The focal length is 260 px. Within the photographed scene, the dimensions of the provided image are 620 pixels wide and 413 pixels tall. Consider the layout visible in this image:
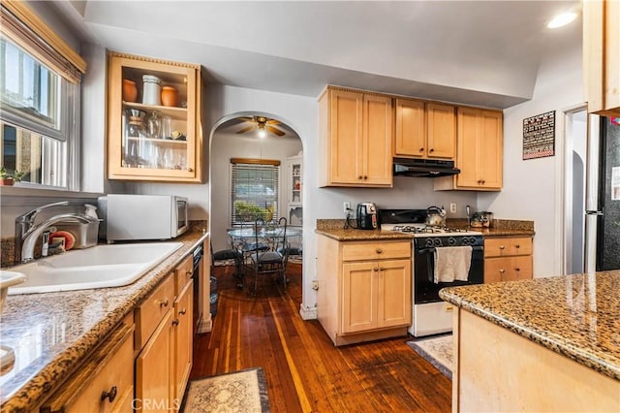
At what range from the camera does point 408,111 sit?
2.58 metres

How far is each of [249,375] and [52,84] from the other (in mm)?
2221

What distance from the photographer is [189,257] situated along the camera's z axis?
64.1 inches

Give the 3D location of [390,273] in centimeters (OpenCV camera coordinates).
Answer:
(68, 57, 218)

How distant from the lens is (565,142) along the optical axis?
2.36m

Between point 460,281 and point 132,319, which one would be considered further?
point 460,281

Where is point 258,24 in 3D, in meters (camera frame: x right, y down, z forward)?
(-0.36, -1.25, 1.78)

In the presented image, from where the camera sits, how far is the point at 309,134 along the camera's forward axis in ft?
8.64

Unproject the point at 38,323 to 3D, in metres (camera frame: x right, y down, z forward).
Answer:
(-0.63, 0.27, 0.60)

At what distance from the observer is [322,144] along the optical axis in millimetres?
2529

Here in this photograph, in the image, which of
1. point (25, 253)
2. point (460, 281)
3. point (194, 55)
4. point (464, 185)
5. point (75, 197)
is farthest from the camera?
point (464, 185)

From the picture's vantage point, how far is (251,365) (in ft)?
6.16

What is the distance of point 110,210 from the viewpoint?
1.73 metres

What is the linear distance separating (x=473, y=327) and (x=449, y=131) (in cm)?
249

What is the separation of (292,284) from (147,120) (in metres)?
2.65

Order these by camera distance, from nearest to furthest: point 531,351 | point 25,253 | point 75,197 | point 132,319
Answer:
1. point 531,351
2. point 132,319
3. point 25,253
4. point 75,197

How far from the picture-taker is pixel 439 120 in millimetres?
2686

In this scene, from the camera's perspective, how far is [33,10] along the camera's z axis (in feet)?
4.30

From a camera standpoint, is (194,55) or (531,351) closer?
(531,351)

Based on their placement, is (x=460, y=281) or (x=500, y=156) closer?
(x=460, y=281)

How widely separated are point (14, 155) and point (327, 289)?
2.17 m

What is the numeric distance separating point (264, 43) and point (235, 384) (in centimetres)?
233

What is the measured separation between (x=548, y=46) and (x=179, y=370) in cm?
349
